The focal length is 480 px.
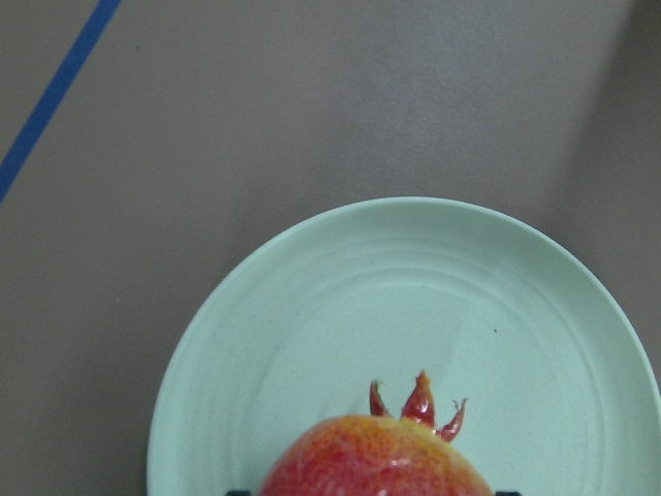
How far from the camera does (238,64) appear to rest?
249 millimetres

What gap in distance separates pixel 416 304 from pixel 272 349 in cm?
7.4

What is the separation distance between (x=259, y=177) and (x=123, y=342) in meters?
0.10

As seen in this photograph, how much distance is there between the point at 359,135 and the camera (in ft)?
0.82

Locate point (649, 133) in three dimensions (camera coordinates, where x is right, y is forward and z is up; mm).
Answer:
(174, 259, 61)

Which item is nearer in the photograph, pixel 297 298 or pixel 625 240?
pixel 297 298

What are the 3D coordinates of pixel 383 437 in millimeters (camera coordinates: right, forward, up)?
(19, 172, -69)

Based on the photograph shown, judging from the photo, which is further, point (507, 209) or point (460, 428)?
point (507, 209)

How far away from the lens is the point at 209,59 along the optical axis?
0.815ft

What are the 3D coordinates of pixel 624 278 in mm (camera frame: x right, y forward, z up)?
(154, 249, -17)

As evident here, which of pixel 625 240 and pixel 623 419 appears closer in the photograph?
pixel 623 419

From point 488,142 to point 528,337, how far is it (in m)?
0.10

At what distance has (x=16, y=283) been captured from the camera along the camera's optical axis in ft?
0.76

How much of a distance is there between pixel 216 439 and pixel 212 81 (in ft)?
0.58

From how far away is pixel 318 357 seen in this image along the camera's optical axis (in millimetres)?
228

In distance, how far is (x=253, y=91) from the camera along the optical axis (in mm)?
248

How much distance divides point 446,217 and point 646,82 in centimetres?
14.6

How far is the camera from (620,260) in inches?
9.84

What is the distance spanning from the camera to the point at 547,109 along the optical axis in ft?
0.84

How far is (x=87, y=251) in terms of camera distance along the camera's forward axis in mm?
234

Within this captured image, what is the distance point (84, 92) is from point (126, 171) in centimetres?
4.7
